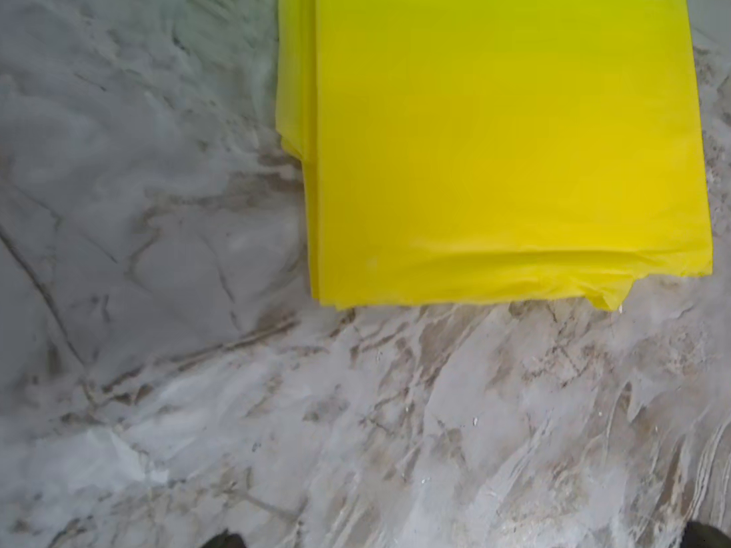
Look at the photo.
The spot at (579, 40) appears at a camera distance of 23 cm.
The depth of the folded plain-yellow plastic raincoat seen at (497, 117) is 22 cm.
The actual distance between the spot at (713, 19) and the folded plain-yellow plastic raincoat seen at (497, 117) is close to 20 cm.
From the lens, the spot at (353, 542) is about 21 cm away.
The spot at (713, 19) lies at roughly 27 cm from the camera.
Straight-line distance, the spot at (579, 40) to the spot at (100, 505): 30 cm.
Going straight from the spot at (565, 209) to the spot at (353, 542) covers 18 cm.
